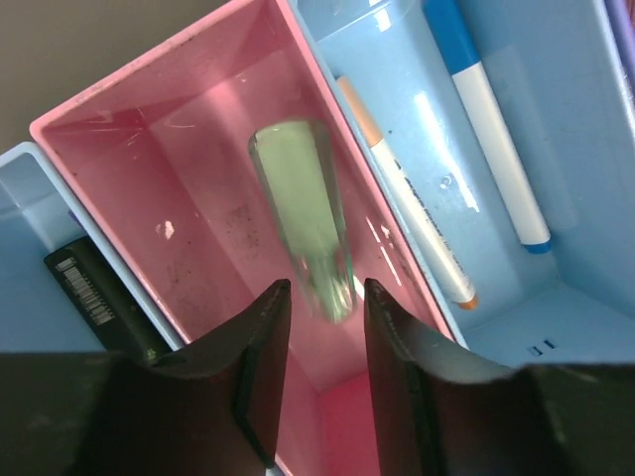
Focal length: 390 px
Report the depth value at the spot at [171, 125]. I need it in mm. Digits only.
166
Could you tell me how far apart the spot at [523, 77] and the spot at [507, 198] really are? I need it in mm. Digits only.
55
Give the 3D distance separating the spot at [171, 125] and the spot at [561, 285]. I need it in mm. Digits only.
201
